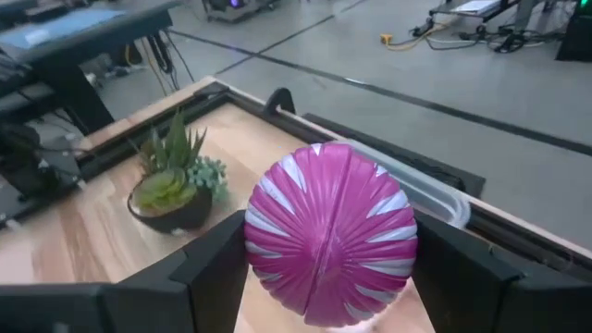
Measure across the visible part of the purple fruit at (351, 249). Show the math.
Physical span ≈ 5.4 cm
Edge pixels: (259, 179), (403, 290)
Span in pixels = √((403 − 259)² + (290 − 179)²) = 182 px
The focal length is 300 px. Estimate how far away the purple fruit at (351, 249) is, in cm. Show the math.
Depth = focal length × physical span / span in pixels = 300 × 5.4 / 182 = 8.9 cm
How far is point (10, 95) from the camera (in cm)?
75.2
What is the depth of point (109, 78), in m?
3.38
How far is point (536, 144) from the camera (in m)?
1.53
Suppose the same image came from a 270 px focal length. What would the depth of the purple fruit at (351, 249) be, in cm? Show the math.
Depth = focal length × physical span / span in pixels = 270 × 5.4 / 182 = 8.0 cm
